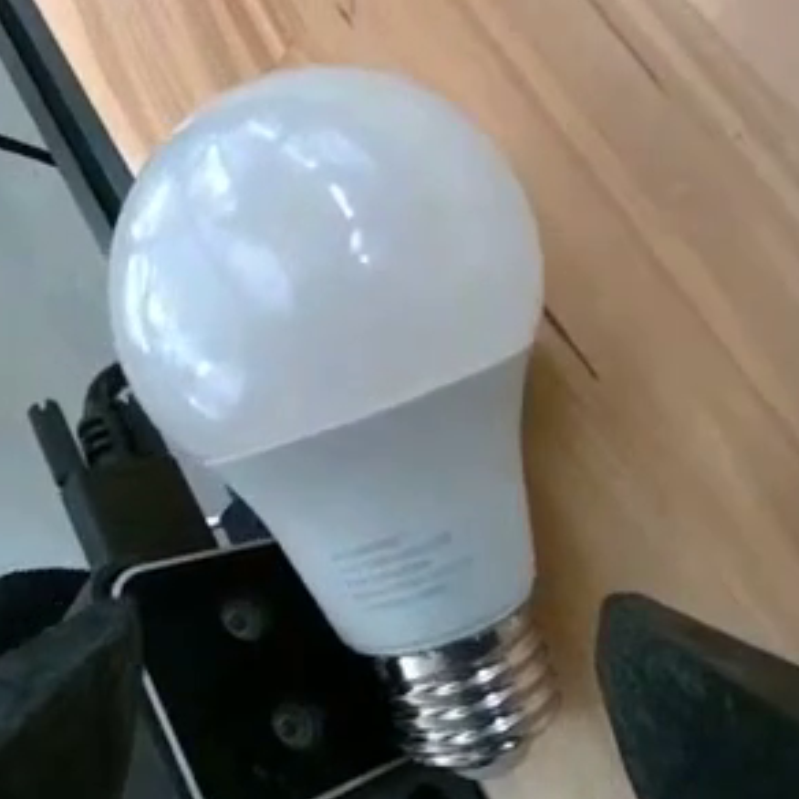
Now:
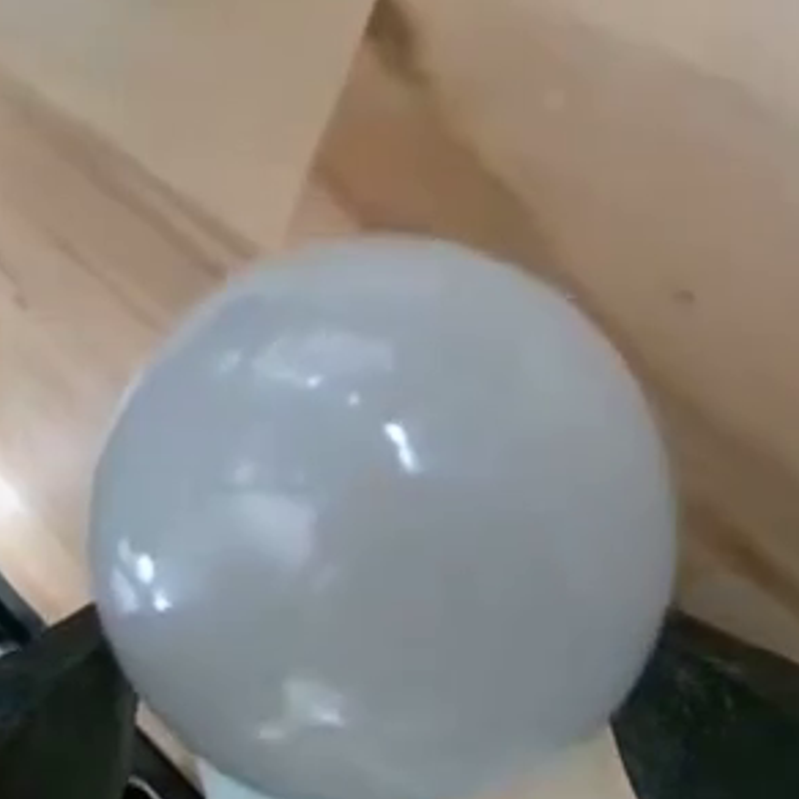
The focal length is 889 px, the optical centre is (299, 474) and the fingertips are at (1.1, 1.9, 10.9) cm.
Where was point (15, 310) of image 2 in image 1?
[336, 19]
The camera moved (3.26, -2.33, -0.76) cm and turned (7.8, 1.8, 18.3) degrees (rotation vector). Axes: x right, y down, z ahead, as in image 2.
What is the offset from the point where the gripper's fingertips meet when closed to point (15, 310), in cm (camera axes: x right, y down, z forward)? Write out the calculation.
In image 1: (336, 19)
Lens distortion: small
Without the rotation = (336, 19) rotated by (-7.8, -1.8, -18.3) degrees = (189, 175)
Shift in x = 189 - 15 = 174 px
Pixels from centre = 189 - 299 = -110 px
Depth = (focal length * move right - pixels from centre * move ahead) / shift = (889 * 3.26 - (-110) * (-0.76)) / 174 = (2898.14 - 83.6) / 174 = 2814.54 / 174 = 16.2 cm
Right of the camera = (x - centre x) * depth / focal length = (15 - 299) * 16.2 / 889 = -5.2 cm
Down from the camera = (y - centre y) * depth / focal length = (310 - 474) * 16.2 / 889 = -3.0 cm
From the fingertips = (right, down, depth) - fingertips = (-5.2, -3.0, 16.2) - (1.1, 1.9, 10.9) = (-6.3, -4.9, 5.3) cm
Between the fingers? no
